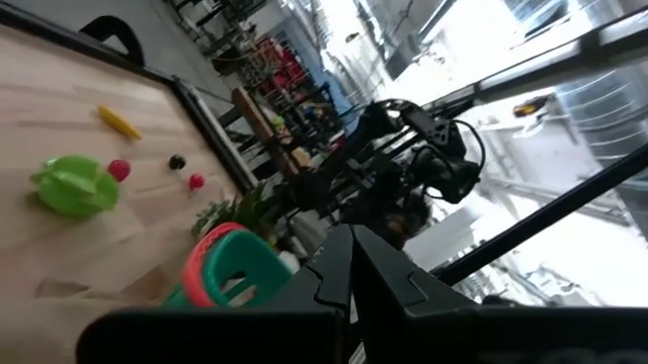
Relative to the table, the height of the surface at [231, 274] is 5.0cm.
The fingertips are 22.8cm off the table.
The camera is 23.9cm above the table.
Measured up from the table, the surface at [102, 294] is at 0.0cm.
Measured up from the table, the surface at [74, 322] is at 3.7cm.
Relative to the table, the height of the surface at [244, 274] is 6.0cm.
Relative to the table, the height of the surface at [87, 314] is 3.6cm.
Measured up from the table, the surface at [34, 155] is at 0.0cm.
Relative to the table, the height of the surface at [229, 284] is 4.0cm.
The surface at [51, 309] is 3.5cm above the table.
